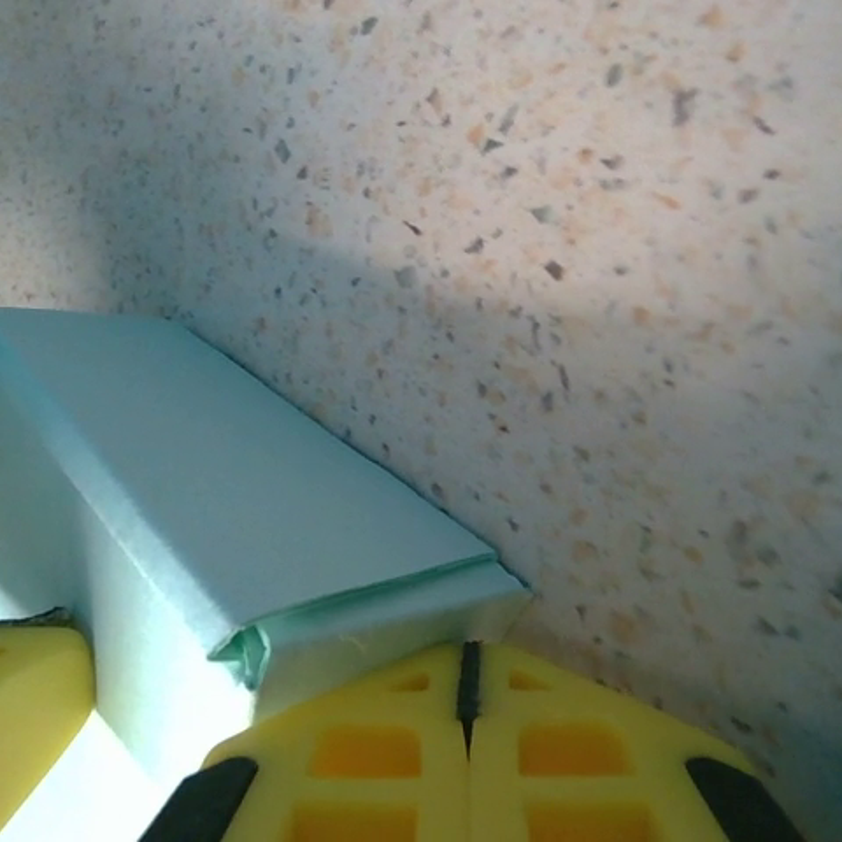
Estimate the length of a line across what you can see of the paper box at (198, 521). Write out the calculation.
Real size ≈ 5.0 cm
Endpoints: (97, 660), (286, 403)
Apparent size = sqrt((286 - 97)^2 + (660 - 403)^2) = 319 px
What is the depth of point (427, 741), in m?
0.067
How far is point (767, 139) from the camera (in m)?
0.067
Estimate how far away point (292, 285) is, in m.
0.125
